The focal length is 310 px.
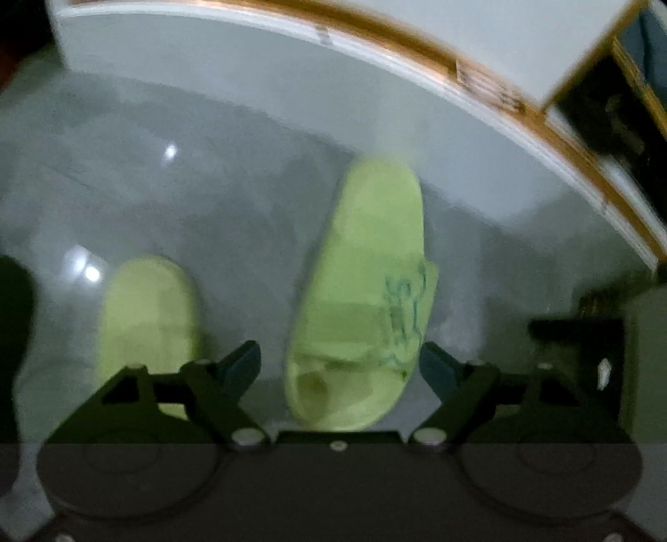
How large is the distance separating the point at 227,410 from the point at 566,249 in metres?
0.347

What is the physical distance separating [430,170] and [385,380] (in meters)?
0.188

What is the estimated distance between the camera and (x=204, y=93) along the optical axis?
249 millimetres

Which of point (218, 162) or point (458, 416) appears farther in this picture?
point (218, 162)

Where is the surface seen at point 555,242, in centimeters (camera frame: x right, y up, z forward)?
(23.0, 4.6, 27.3)

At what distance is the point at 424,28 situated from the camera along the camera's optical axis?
0.551 feet

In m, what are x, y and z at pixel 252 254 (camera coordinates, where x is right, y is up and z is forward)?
(-0.072, 0.026, 0.248)

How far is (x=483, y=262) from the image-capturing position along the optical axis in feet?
0.974

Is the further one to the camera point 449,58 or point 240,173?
point 240,173

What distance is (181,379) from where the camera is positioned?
0.273 feet

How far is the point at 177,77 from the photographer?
23.1 cm

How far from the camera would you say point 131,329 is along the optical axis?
0.191 meters

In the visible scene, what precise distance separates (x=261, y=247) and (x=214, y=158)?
10.7cm

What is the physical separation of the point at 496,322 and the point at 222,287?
255 mm

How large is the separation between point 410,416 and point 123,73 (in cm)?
46.8

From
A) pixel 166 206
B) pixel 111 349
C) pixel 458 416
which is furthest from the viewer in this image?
pixel 166 206

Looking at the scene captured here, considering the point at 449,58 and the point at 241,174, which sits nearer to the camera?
the point at 449,58

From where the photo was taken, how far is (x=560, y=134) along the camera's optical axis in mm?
207

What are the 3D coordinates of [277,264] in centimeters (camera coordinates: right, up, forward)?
(-5.1, 1.7, 25.1)

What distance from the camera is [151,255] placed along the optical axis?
22.7cm

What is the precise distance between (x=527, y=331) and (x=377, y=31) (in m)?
0.319

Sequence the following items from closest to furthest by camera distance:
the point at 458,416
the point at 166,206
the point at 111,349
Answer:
1. the point at 458,416
2. the point at 111,349
3. the point at 166,206

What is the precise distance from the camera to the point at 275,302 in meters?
0.242
